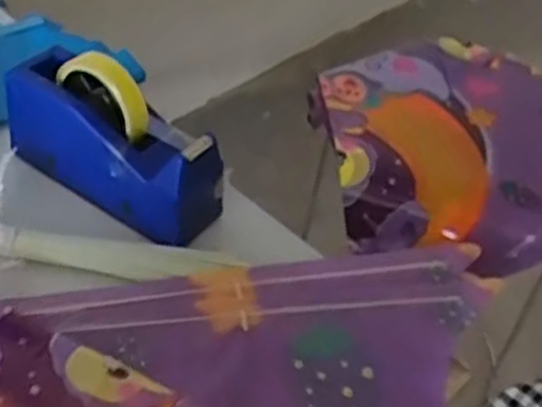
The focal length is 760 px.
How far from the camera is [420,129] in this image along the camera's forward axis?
87.6 centimetres

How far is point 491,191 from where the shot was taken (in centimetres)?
82.5

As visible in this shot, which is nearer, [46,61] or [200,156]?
[200,156]

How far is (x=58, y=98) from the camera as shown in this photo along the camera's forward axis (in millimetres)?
643

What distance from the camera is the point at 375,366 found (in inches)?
23.51

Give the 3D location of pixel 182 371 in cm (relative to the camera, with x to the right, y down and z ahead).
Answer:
(-6.7, 12.7, 57.7)

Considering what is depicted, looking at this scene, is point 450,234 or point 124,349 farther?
point 450,234

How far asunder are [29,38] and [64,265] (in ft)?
1.147

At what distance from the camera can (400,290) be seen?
0.650 meters

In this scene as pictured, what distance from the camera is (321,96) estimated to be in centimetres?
92.5

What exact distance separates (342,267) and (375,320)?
0.057 metres

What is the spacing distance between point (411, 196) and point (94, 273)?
35.6 cm

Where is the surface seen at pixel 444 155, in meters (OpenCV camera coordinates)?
(0.187, -0.051, 0.833)

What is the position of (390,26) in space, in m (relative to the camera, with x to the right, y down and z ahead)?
(0.312, -0.462, 2.009)

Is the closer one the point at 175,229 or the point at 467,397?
the point at 175,229

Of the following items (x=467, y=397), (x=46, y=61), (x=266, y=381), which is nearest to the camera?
(x=266, y=381)

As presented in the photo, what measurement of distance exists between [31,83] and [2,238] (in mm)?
136

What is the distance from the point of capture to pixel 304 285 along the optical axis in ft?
2.060

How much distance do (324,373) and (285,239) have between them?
0.153m

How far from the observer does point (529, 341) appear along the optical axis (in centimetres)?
129.0

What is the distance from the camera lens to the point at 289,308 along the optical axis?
61.4cm

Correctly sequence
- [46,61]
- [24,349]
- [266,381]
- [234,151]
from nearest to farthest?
[24,349] → [266,381] → [46,61] → [234,151]

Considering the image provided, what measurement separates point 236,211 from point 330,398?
0.706ft
